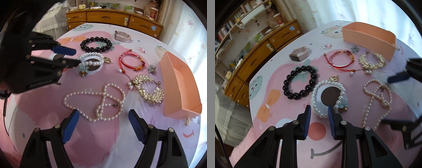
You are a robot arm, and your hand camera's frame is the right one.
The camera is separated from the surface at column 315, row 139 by 4.6 inches.
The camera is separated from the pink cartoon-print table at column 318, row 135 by 4.7 inches.
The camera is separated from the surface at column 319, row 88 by 6.5 inches.
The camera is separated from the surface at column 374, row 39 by 5.5 inches.
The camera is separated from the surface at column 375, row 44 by 5.8 inches.
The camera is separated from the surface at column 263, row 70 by 11.5 inches.
